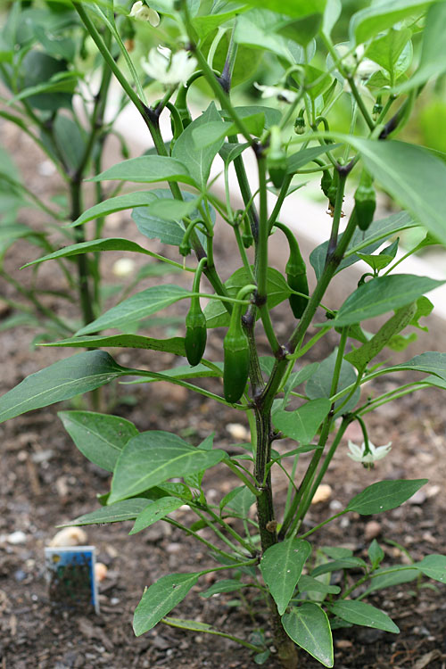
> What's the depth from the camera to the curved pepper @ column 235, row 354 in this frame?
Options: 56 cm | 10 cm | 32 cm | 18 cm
56 cm
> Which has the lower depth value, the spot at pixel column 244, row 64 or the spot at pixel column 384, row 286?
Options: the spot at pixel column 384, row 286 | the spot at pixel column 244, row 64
the spot at pixel column 384, row 286
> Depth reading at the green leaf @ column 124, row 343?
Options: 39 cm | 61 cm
61 cm
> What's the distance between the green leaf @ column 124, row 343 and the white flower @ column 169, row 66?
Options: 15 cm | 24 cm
15 cm
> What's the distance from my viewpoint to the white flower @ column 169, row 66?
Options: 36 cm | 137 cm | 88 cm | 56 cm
56 cm
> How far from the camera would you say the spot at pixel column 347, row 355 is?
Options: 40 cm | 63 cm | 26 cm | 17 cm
63 cm
